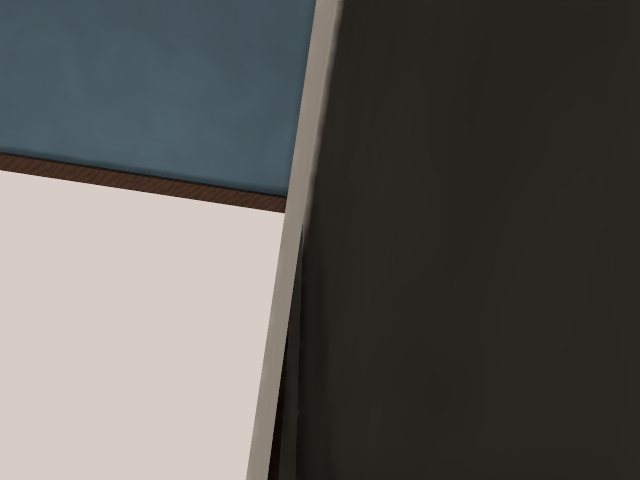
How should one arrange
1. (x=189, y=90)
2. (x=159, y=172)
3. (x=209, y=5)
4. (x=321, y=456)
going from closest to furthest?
(x=321, y=456) < (x=209, y=5) < (x=189, y=90) < (x=159, y=172)

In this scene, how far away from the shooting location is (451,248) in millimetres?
324

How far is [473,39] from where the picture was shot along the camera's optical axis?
342 millimetres

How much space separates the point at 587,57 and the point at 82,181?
3.070 meters

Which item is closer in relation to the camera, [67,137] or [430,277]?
[430,277]

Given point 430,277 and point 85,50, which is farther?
point 85,50

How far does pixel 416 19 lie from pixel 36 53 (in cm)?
279.8

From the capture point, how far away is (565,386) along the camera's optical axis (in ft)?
0.597

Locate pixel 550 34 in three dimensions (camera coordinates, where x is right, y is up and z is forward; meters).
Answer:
(0.118, 0.105, 0.233)

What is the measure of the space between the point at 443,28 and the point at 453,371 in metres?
0.313

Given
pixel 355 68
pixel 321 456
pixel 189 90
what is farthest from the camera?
pixel 189 90

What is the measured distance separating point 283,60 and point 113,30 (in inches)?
37.87

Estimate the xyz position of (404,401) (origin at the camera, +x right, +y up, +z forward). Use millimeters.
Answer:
(70, -134, 378)

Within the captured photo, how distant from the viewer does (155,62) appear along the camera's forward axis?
8.603 feet

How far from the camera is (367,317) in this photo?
22.37 inches

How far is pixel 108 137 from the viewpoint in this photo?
9.104 ft

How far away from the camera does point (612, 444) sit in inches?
6.06

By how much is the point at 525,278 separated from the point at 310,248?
5.207ft

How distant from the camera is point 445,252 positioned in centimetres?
33.5

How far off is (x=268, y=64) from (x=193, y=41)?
17.24 inches

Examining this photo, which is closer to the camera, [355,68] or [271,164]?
[355,68]

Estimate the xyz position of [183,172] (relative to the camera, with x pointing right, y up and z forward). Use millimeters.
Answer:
(-861, 426, 2867)

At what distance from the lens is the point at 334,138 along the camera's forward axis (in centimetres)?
144.2
